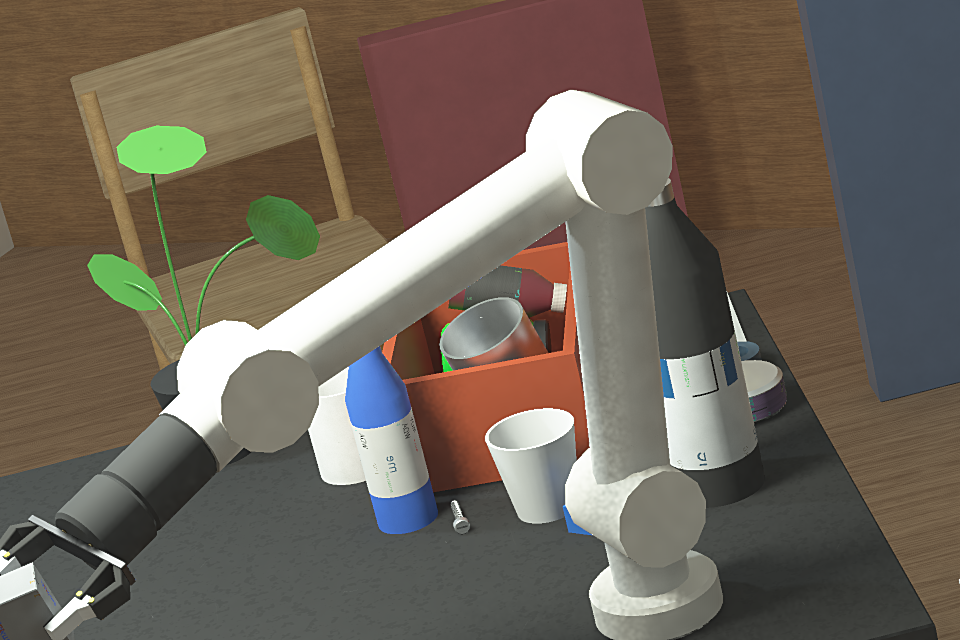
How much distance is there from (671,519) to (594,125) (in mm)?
356

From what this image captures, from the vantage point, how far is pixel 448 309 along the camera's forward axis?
305.0cm

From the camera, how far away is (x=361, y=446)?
2.73m

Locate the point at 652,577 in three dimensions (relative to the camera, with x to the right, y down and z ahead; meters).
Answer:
(0.148, 0.221, 2.443)

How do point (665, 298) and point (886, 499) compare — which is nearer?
point (665, 298)

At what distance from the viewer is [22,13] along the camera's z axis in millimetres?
6454

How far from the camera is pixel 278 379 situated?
2.28 m

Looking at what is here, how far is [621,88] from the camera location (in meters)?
5.34

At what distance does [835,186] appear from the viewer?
4836mm

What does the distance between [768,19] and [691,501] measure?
328.6 centimetres

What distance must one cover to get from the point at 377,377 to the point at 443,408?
10.5cm

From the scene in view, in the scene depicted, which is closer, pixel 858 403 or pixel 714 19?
pixel 858 403

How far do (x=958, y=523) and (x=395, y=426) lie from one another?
6.479ft

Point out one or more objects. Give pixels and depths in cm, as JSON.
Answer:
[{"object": "bottle", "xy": [389, 445], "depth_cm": 271.5}, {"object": "cup", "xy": [535, 461], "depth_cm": 266.7}]

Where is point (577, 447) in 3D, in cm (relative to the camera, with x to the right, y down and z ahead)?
(9.6, 12.5, 278.5)

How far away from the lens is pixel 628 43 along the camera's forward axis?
5.31m

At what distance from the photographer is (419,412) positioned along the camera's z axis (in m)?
2.78

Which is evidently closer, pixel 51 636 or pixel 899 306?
pixel 51 636
